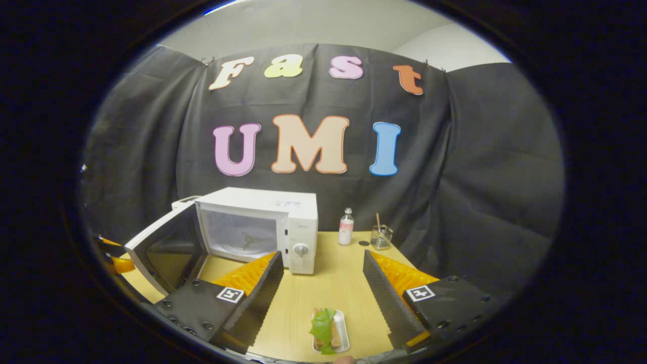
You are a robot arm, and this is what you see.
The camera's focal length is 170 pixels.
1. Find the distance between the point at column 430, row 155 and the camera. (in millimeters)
791 millimeters
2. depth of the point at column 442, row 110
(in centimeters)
69.2 centimeters
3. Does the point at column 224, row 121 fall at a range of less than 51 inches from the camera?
Yes
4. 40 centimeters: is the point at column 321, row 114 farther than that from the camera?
Yes
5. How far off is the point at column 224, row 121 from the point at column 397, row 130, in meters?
0.918 meters
